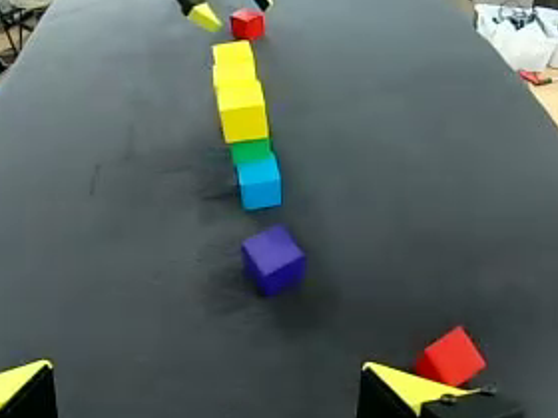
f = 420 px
the purple cube at 274,259 depth estimate: 10.6 inches
the point at 12,114 depth (from camera): 17.1 inches
farther from viewpoint the point at 543,239 vs the point at 162,399: The point at 543,239
the point at 8,283 depth (from camera): 11.3 inches
which nearer the point at 44,170 or the point at 18,70: The point at 44,170
range the point at 543,239 to the purple cube at 274,259: 9.2 inches
distance the point at 8,283 to the point at 162,399: 6.6 inches
measured depth of the point at 24,200: 13.5 inches
